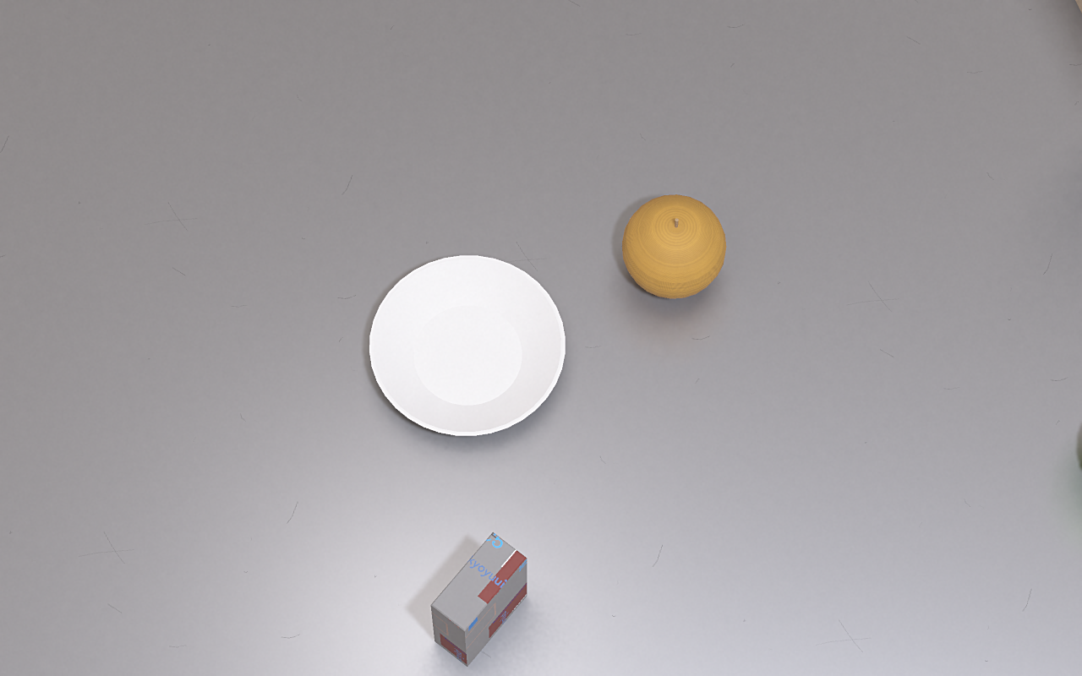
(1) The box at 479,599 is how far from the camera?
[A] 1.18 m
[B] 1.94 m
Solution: [B] 1.94 m
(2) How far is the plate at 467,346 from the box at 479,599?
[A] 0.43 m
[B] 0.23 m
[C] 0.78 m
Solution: [B] 0.23 m
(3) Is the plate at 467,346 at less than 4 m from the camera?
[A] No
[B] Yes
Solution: [B] Yes
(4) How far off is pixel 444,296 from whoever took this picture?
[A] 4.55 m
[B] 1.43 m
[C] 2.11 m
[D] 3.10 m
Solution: [C] 2.11 m
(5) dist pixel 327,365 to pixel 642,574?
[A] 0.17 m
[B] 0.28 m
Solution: [B] 0.28 m
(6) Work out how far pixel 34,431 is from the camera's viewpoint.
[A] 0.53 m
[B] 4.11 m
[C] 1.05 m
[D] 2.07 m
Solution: [D] 2.07 m
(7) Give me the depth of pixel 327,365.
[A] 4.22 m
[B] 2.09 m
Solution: [B] 2.09 m
